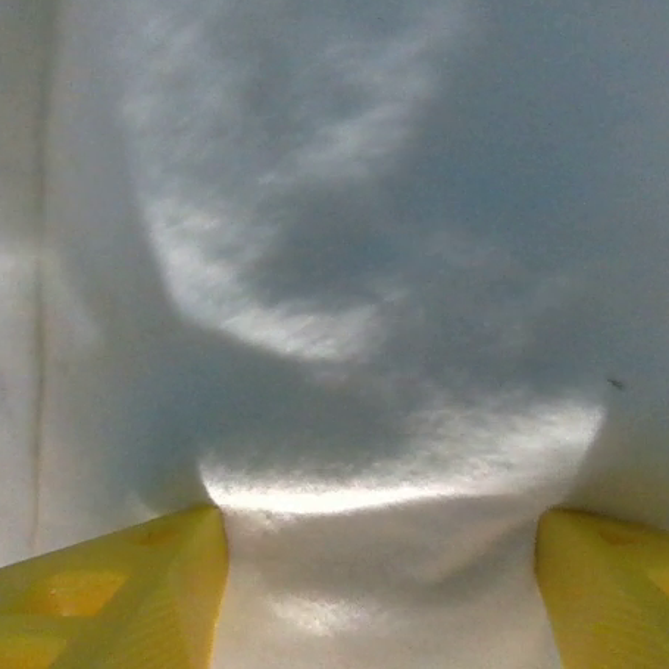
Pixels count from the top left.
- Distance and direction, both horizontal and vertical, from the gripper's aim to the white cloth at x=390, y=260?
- 0.1 cm right / 4.5 cm up
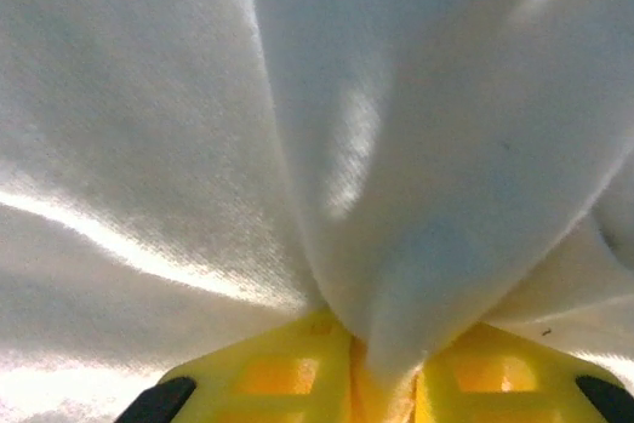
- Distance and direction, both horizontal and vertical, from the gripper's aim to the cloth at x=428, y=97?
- 0.7 cm right / 4.6 cm up
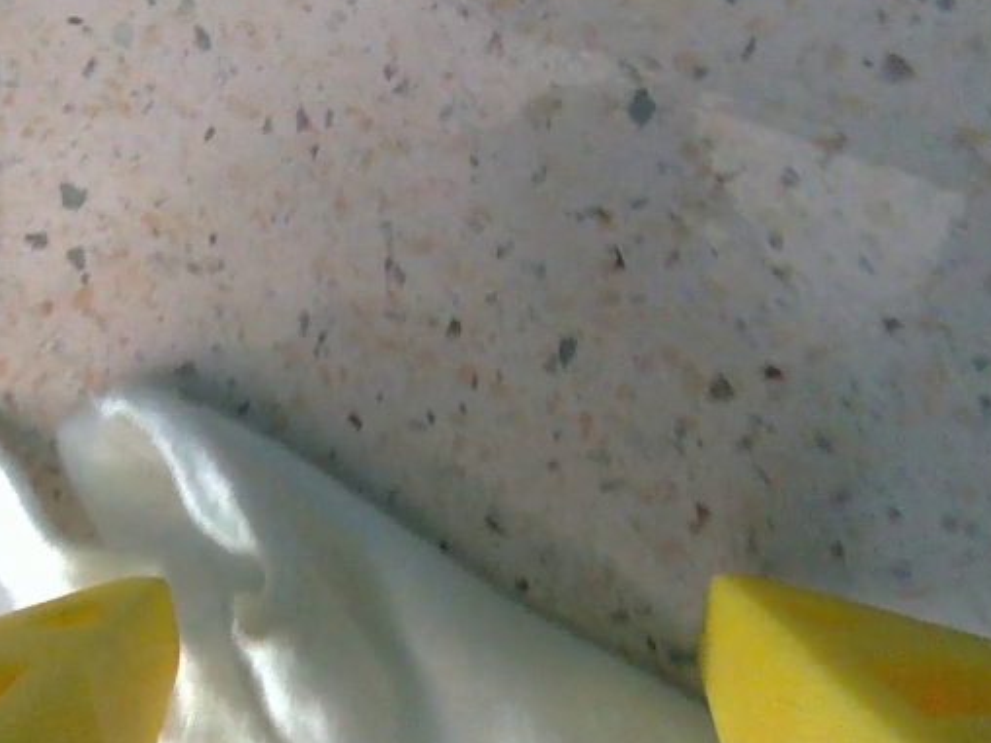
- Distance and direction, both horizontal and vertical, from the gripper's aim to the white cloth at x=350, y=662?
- 1.3 cm left / 2.3 cm down
